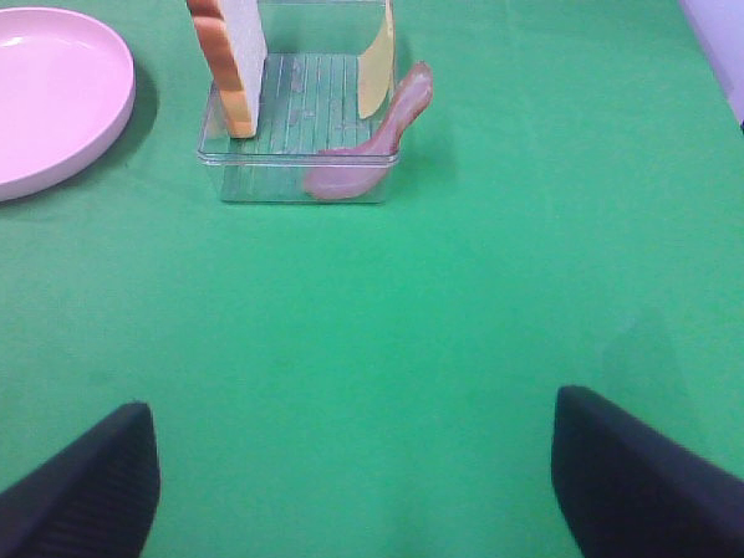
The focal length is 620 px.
### Which way is the bread slice from the fingertips, left or right, and how far? (Unit: cm)
6.8 centimetres to the left.

### wrist camera vertical offset from the tool axis to the bread slice
(Unit: cm)
7.9 centimetres up.

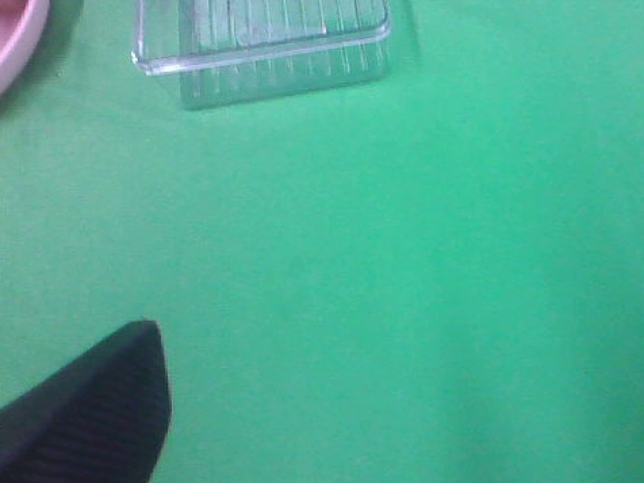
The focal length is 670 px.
### Which way is the round pink plate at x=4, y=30 from the fingertips, left or right, and how far? (Unit: cm)
23.2 centimetres to the left.

### wrist camera vertical offset from the tool axis to the round pink plate
(Unit: cm)
1.1 centimetres up.

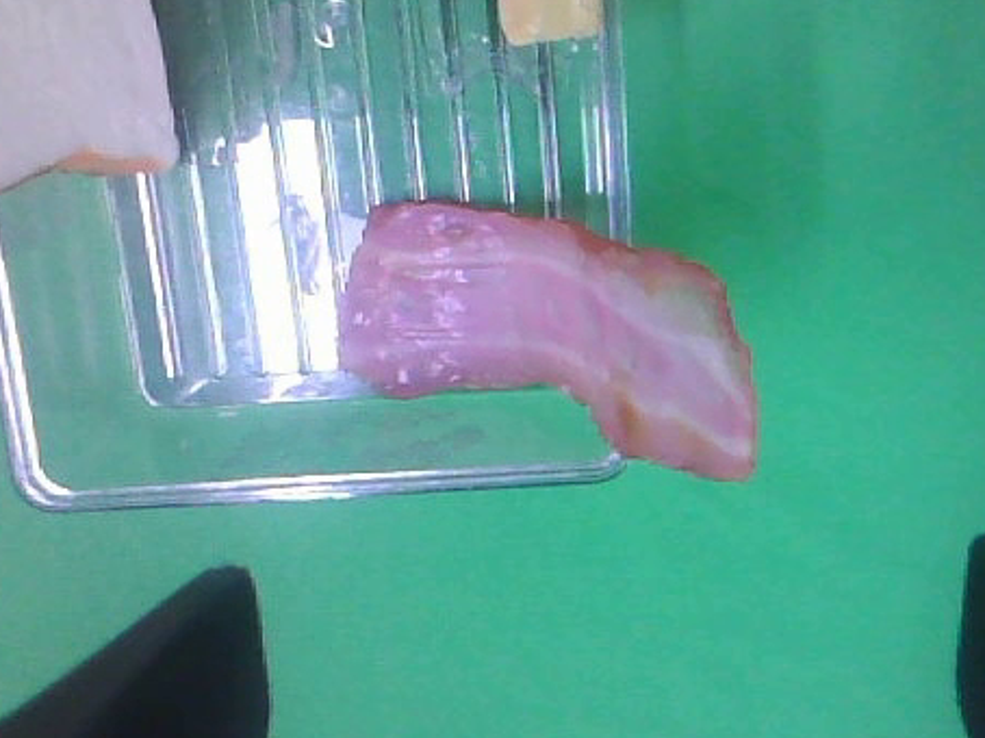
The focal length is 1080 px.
### Which way is the pink-red bacon strip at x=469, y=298 from the fingertips, left or right, and how far? (Unit: cm)
2.6 centimetres to the left.

